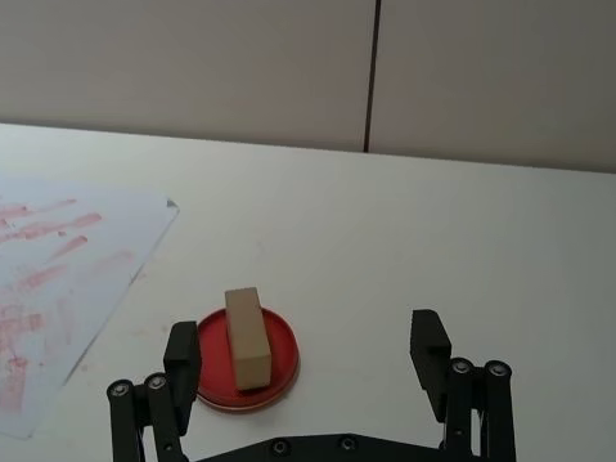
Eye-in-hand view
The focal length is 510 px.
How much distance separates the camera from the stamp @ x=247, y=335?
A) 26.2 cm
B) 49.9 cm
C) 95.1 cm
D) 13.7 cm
A)
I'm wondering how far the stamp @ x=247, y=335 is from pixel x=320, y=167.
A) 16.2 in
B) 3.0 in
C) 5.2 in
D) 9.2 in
D)
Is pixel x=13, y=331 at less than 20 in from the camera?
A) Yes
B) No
A)
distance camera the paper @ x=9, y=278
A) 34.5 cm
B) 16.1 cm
A)
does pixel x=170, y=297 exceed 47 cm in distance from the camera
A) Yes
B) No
B)
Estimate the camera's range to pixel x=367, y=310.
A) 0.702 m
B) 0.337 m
B)
